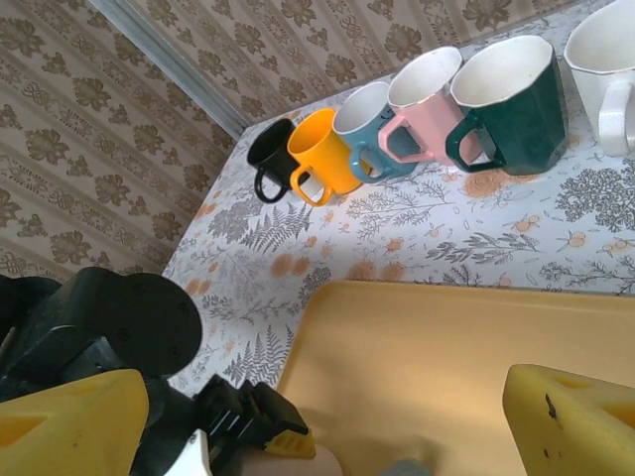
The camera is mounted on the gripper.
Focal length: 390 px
**Relative to the gripper's current aim, how far over and up or down is the white mug @ (600, 47), in centimetres? Answer in a sentence.**
Move 22.3 cm right and 8.0 cm up.

**Would lining up on the yellow tray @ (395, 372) mean heading right?**
Yes

**Which way, and how far, should the hand shift sideways to be centered on the light-blue ceramic mug @ (362, 128), in centimetres? Tell me briefly.**
Best guess: 4.9 cm right.

